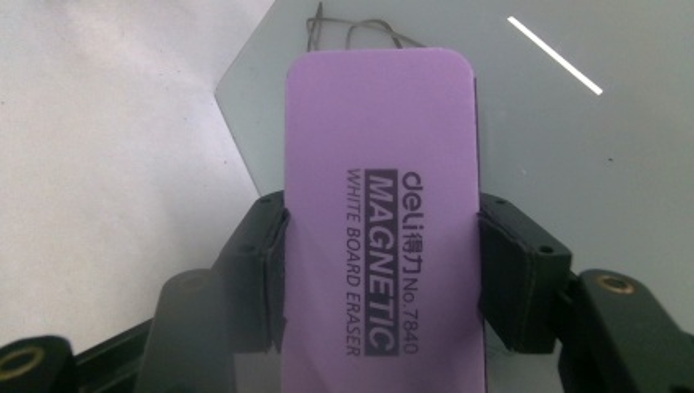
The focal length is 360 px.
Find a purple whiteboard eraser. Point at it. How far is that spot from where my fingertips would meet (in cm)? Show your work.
Where the fingertips would meet: pixel (374, 217), depth ≈ 11.2 cm
Purple whiteboard eraser: pixel (383, 334), depth ≈ 8.2 cm
Ahead = object depth − fingertip depth = 8.2 − 11.2 = -3.0 cm
Right of the fingertips ≈ 0.0 cm
Down from the fingertips ≈ 2.5 cm
Distance = √(ahead² + right² + down²) = √((-3.0)² + 0.0² + 2.5²) = 3.9 cm
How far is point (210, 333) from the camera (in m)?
0.055
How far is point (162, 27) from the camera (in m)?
0.214
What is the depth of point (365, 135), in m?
0.081
